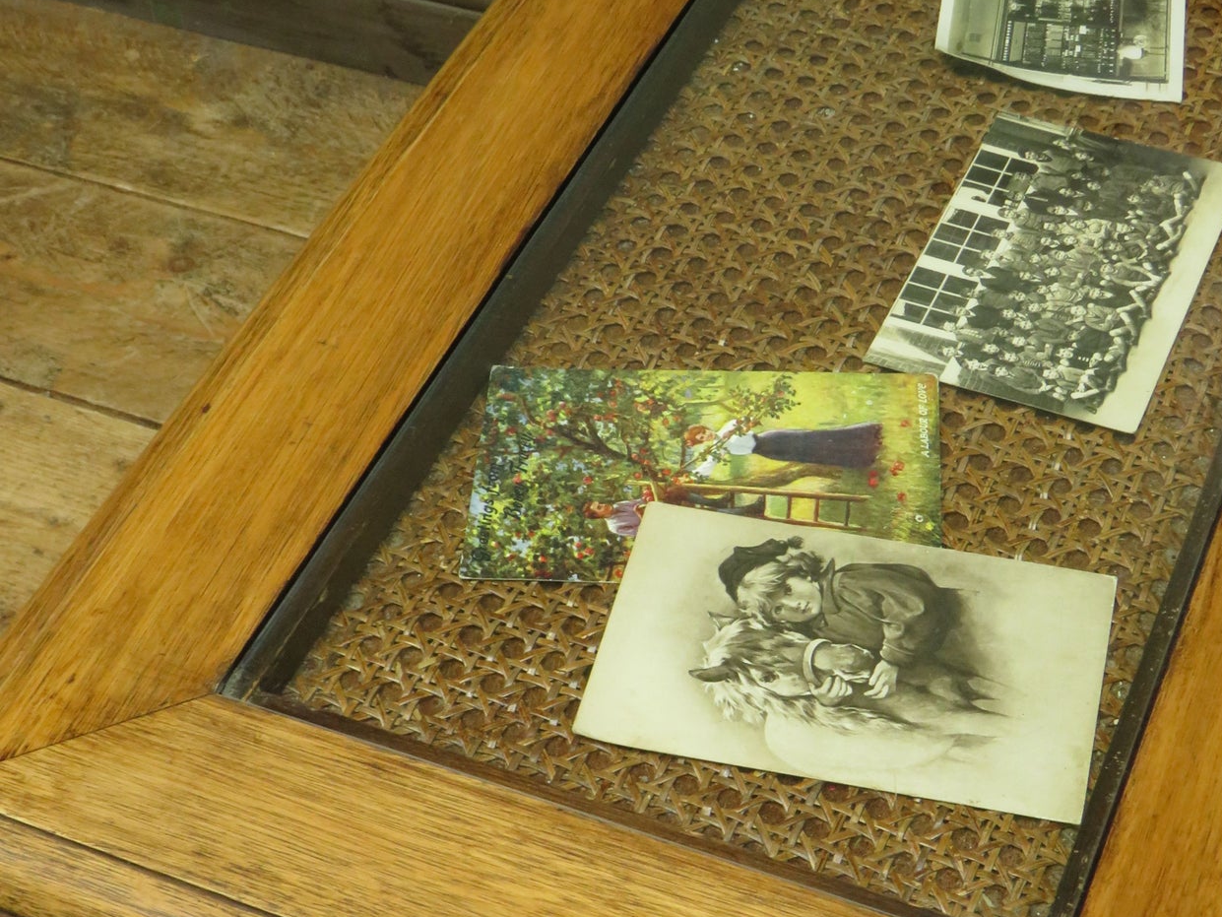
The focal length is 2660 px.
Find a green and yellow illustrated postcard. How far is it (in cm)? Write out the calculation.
Position in the image: (691, 458)
Edges: (475, 478), (937, 439)
Span in the image = √((937 − 475)² + (478 − 439)²) = 464 px
True span ≈ 13.5 cm
Distance = focal length × true span ÷ span in the image = 2660 × 13.5 ÷ 464 = 77.4 cm
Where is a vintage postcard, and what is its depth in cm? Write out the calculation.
Position in the image: (854, 664)
Edges: (608, 625), (1101, 693)
Span in the image = √((1101 − 608)² + (693 − 625)²) = 498 px
True span ≈ 13.4 cm
Distance = focal length × true span ÷ span in the image = 2660 × 13.4 ÷ 498 = 71.6 cm
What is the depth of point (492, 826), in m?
0.68
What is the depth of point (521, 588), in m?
0.74
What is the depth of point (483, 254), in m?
0.81
